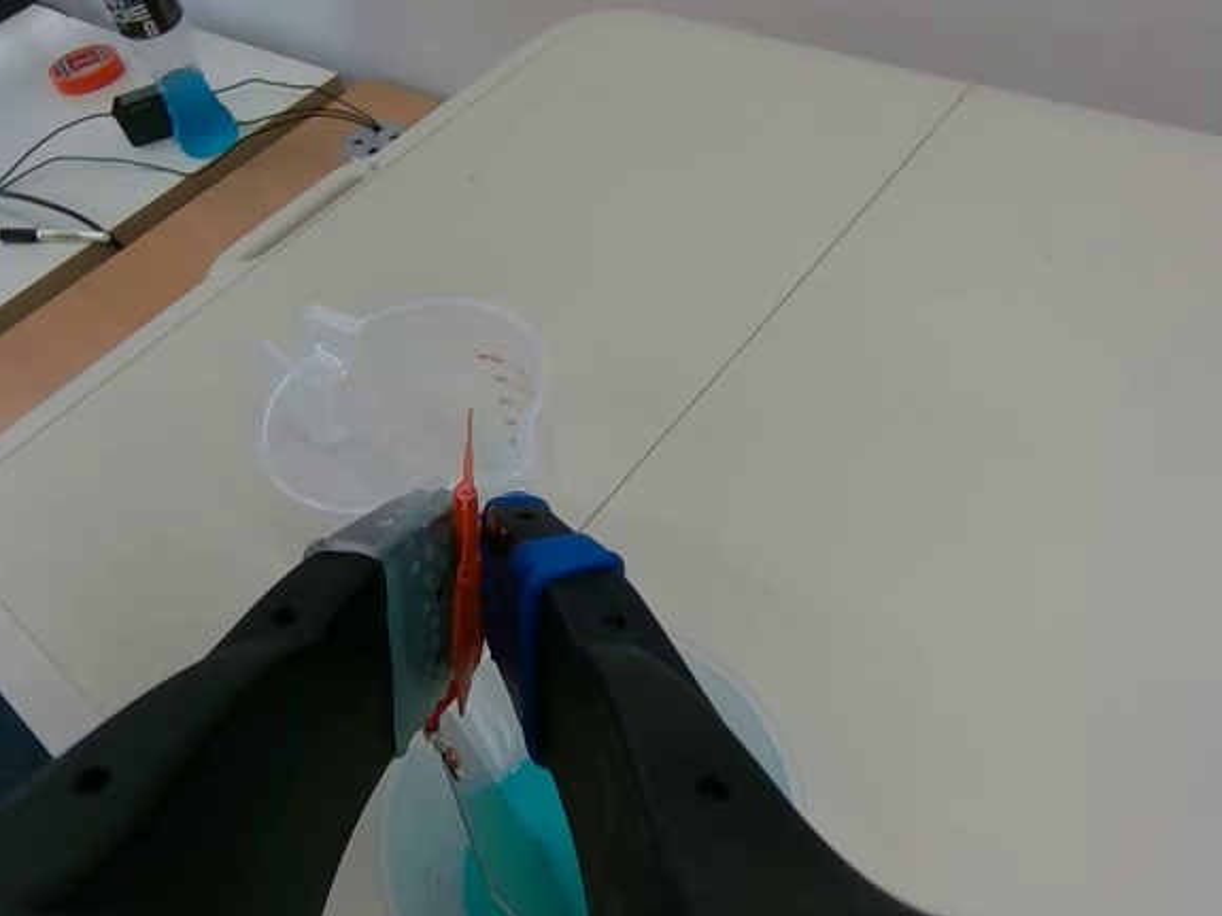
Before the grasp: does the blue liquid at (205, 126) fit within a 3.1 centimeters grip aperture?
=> No
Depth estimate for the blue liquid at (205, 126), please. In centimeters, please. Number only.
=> 93.9
